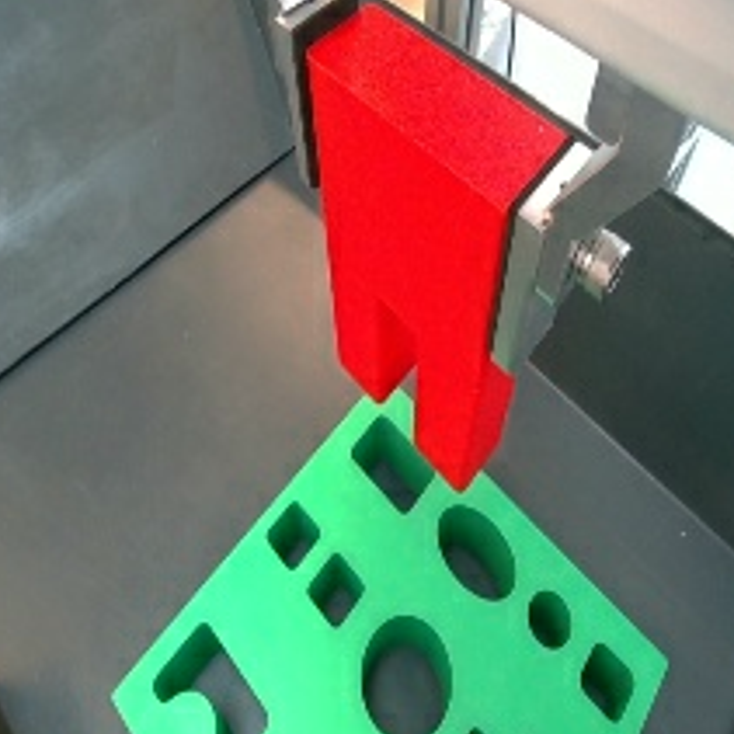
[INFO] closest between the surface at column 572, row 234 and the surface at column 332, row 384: surface at column 572, row 234
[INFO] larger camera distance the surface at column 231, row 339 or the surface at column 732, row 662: surface at column 231, row 339
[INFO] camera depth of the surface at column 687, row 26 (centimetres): 6.3
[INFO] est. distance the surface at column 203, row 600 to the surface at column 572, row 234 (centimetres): 29.8
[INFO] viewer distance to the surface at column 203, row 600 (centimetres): 33.5
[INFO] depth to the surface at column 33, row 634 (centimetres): 37.4
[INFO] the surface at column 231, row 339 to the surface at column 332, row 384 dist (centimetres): 9.8
